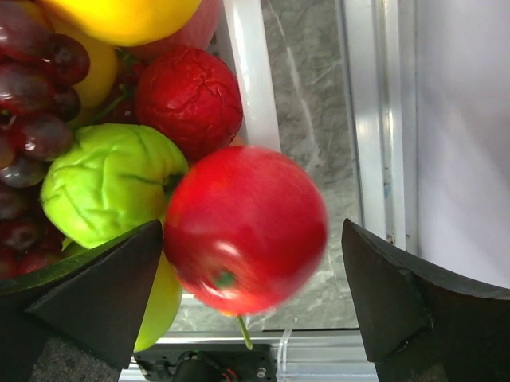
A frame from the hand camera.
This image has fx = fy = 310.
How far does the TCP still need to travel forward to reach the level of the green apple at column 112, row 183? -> around 0.8 centimeters
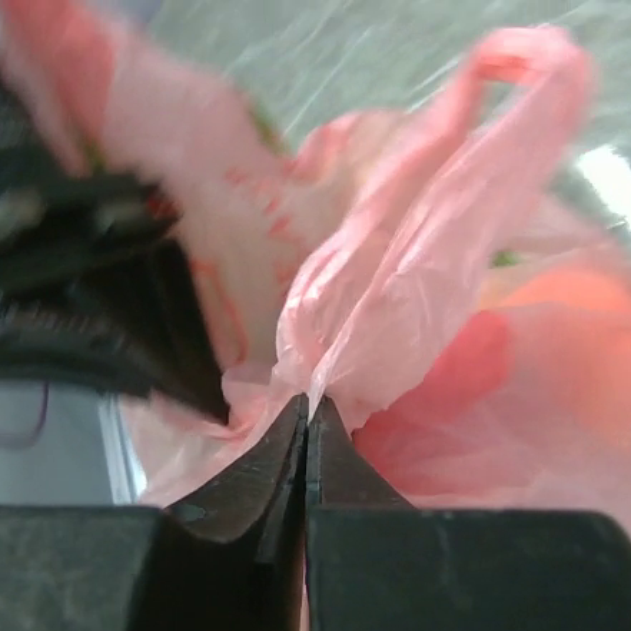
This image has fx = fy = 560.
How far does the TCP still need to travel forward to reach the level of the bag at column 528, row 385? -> around 4.2 centimeters
